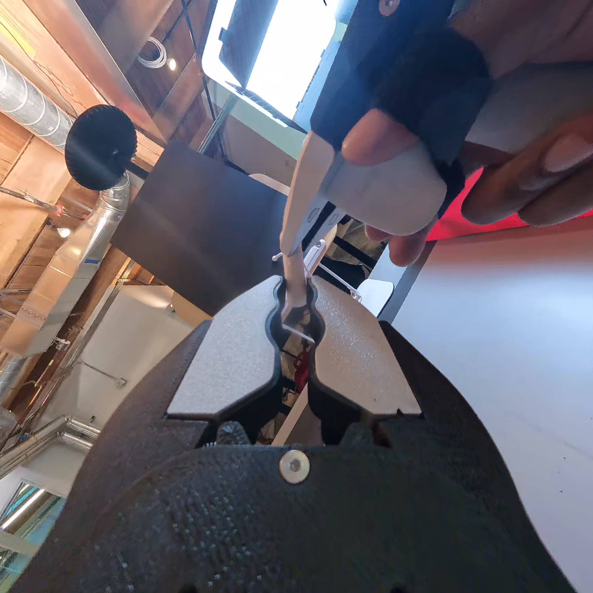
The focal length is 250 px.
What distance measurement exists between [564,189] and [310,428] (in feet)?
1.536

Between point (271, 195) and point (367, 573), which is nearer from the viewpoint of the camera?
point (367, 573)

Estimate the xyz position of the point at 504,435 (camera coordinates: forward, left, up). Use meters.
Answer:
(0.188, -0.157, -0.105)

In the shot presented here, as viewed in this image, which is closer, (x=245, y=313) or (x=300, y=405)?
(x=245, y=313)

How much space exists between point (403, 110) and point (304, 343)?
3.061 metres

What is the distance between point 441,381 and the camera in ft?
0.237

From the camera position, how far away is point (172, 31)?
308.5 cm

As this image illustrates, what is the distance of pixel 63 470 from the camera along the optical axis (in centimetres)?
381.6

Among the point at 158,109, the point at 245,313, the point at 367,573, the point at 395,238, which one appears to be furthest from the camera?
the point at 158,109

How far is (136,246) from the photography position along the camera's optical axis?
1.857 feet

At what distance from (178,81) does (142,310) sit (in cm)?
360.2

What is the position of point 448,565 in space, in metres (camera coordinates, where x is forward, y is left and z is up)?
(0.039, -0.024, -0.042)

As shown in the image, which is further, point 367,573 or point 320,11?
point 320,11

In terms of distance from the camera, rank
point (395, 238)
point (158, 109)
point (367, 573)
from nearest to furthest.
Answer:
point (367, 573) < point (395, 238) < point (158, 109)

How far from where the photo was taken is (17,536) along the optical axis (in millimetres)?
3731

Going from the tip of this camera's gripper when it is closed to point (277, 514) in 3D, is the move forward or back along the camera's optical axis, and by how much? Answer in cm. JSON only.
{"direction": "back", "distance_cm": 10.1}

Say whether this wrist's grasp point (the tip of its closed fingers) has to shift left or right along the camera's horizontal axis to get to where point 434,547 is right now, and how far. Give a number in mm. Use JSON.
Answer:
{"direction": "right", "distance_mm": 23}

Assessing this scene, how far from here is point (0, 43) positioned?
4.936ft

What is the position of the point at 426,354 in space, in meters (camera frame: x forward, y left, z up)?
(0.303, -0.158, -0.070)

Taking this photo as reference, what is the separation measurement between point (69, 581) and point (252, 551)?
0.027 metres

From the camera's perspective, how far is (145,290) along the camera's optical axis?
4832 mm

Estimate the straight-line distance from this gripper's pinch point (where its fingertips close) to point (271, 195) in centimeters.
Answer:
41.1

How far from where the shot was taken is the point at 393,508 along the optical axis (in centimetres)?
4.5

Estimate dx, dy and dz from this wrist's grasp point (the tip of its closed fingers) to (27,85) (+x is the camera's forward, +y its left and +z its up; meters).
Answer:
(1.309, 1.572, 1.224)

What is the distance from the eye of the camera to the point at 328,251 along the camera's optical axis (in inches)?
163.11

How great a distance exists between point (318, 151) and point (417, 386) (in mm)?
87

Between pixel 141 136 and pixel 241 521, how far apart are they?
3265 millimetres
